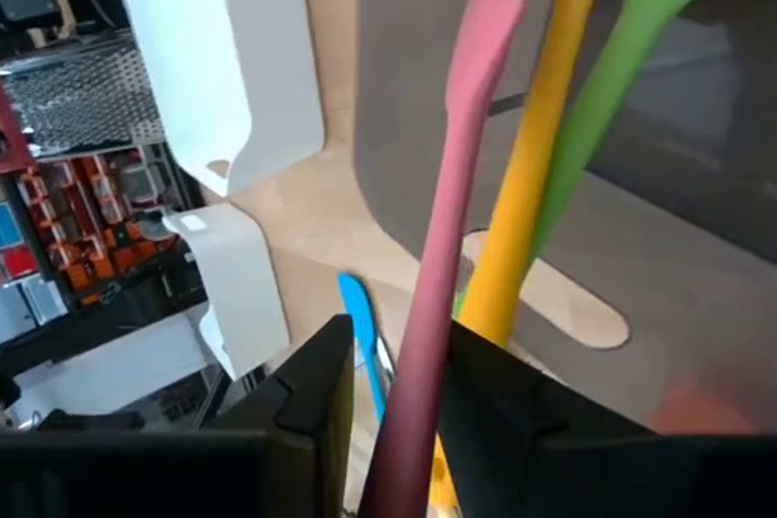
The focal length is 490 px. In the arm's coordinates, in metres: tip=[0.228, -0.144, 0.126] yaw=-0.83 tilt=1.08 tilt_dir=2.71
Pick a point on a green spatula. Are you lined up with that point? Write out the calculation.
Green spatula: at (580, 133)
Where the gripper would land if lowered vertically: (500, 279)
Offset right in the image ~ -0.010 m, after correcting for the viewing angle (in raw pixels, the point is right of the landing spot)
Offset up in the image ~ 0.029 m
Image right, in the arm's axes = (cos(yaw), sin(yaw)) = (cos(-0.83), sin(-0.83)) = (0.675, -0.738)
Image up, in the arm's axes = (-sin(yaw), cos(yaw)) = (0.738, 0.675)
Move = offset right * image right + offset up * image up = -0.010 * (0.675, -0.738) + 0.029 * (0.738, 0.675) = (0.015, 0.027) m
Goal = tip + move = (0.228, -0.144) + (0.015, 0.027) = (0.243, -0.117) m
Length of the move = sqrt(0.015**2 + 0.027**2) = 0.031 m
Lined up (within 0.02 m)? 0.031 >= 0.02, so no
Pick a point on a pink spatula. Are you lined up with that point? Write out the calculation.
Pink spatula: at (416, 407)
Where the gripper would land if lowered vertically: (500, 279)
Offset right in the image ~ 0.025 m, after correcting for the viewing angle (in raw pixels, the point is left of the landing spot)
Offset up in the image ~ 0.016 m, after correcting for the viewing angle (in raw pixels, the point is below the landing spot)
Image right, in the arm's axes = (cos(yaw), sin(yaw)) = (cos(-0.83), sin(-0.83)) = (0.675, -0.738)
Image up, in the arm's axes = (-sin(yaw), cos(yaw)) = (0.738, 0.675)
Move = offset right * image right + offset up * image up = 0.025 * (0.675, -0.738) + 0.016 * (0.738, 0.675) = (0.029, -0.008) m
Goal = tip + move = (0.228, -0.144) + (0.029, -0.008) = (0.257, -0.152) m
Length of the move = sqrt(0.029**2 + (-0.008)**2) = 0.030 m
Lined up (within 0.02 m)? 0.030 >= 0.02, so no
